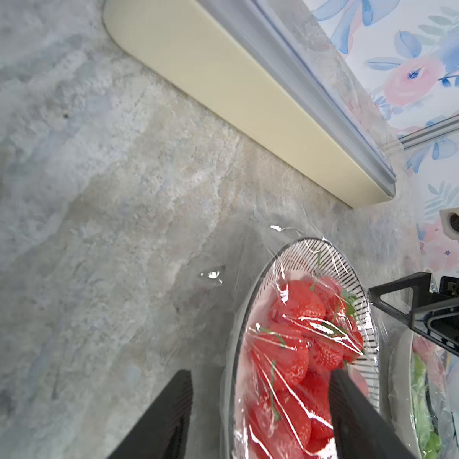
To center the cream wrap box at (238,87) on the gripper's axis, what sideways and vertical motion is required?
left by 1.6 cm, then up by 9.2 cm
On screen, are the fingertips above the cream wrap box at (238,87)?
no
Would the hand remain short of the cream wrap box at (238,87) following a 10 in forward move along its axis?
no
